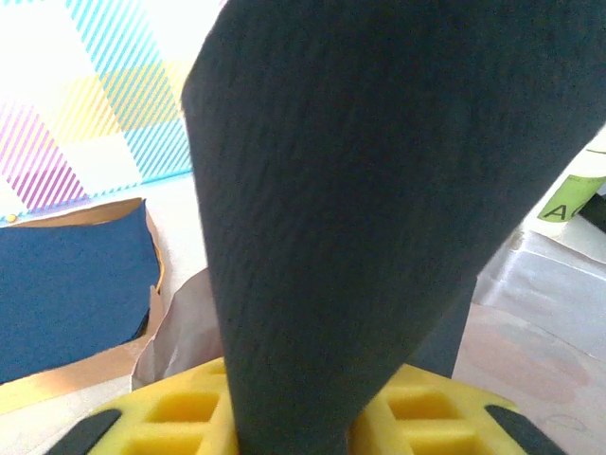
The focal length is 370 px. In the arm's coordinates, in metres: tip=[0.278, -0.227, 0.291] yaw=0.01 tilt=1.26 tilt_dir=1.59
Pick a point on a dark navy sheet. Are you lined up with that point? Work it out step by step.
Dark navy sheet: at (379, 189)
Going straight down, the gripper lands at: (300, 369)
Offset right in the picture ≈ 0.011 m
Offset up in the picture ≈ -0.008 m (as if seen from straight overhead; perspective puts the point's pixel above the landing spot)
Picture right, in the arm's axes = (cos(yaw), sin(yaw)) = (cos(0.01), sin(0.01)) = (1.000, 0.010)
Picture up, in the arm's axes = (-sin(yaw), cos(yaw)) = (-0.010, 1.000)
Move = offset right · picture right + offset up · picture up = 0.011 · (1.000, 0.010) + (-0.008) · (-0.010, 1.000) = (0.011, -0.008) m
Goal = tip + move = (0.278, -0.227) + (0.011, -0.008) = (0.289, -0.235) m
Distance to move = √(0.011² + (-0.008)²) = 0.014 m
Lined up (within 0.02 m)? 0.014 < 0.02, so yes
